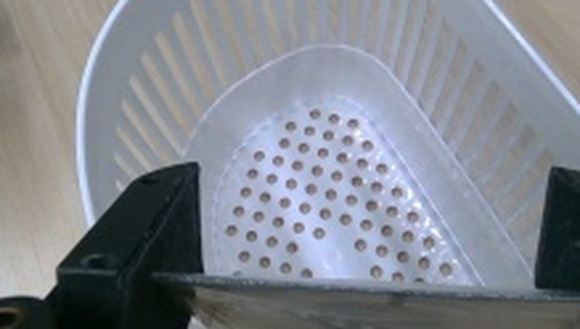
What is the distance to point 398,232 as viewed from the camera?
22.4 cm

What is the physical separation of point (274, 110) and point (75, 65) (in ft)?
0.331

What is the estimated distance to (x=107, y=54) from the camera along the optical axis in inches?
6.04

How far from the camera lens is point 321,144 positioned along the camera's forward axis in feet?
0.791

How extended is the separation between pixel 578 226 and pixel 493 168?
0.096 m

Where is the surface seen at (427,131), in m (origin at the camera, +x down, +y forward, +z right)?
(-0.013, 0.216, 0.052)

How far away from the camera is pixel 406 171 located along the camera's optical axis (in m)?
0.232

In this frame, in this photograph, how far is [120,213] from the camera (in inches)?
3.33

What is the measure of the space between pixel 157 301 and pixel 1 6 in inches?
10.34

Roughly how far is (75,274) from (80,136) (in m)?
0.077

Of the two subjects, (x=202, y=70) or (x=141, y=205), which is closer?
(x=141, y=205)

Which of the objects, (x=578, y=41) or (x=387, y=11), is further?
(x=578, y=41)

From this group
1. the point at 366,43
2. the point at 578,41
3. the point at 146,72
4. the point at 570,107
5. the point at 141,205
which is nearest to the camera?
the point at 141,205

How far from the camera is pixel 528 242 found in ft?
0.605

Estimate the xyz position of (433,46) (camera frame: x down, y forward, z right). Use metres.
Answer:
(-0.038, 0.183, 0.046)

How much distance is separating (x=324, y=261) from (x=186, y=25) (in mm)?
102

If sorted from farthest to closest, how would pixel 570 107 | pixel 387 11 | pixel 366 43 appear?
1. pixel 366 43
2. pixel 387 11
3. pixel 570 107

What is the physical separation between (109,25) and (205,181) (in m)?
0.093

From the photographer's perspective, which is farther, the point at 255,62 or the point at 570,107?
the point at 255,62

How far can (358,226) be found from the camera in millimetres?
227

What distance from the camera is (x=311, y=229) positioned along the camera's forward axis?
0.747 feet

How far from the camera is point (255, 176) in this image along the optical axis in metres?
0.242

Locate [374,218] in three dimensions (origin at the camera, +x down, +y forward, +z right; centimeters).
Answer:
(2.1, 22.7, 3.4)
